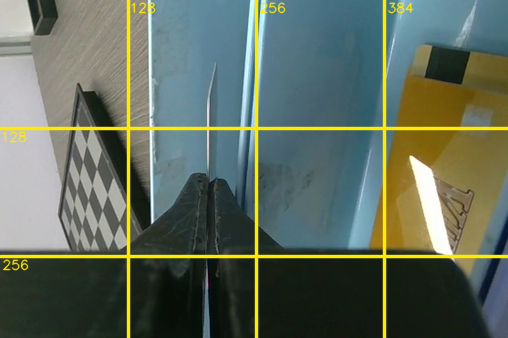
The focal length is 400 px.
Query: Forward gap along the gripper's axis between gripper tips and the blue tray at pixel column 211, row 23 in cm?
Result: 8.1 cm.
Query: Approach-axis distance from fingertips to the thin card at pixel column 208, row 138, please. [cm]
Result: 4.9 cm.
